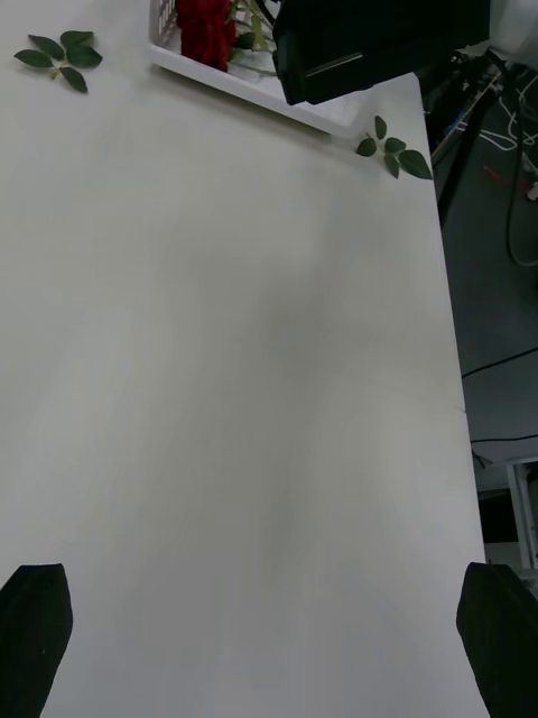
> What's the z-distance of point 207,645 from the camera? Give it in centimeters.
It's about 32.0 centimeters away.
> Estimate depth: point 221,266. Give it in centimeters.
About 50.5 centimeters.
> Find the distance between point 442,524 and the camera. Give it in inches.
Its depth is about 17.1 inches.
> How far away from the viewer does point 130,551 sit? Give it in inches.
About 13.1 inches.
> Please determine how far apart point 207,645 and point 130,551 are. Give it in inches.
Around 3.5 inches, point to point.
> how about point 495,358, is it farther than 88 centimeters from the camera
yes
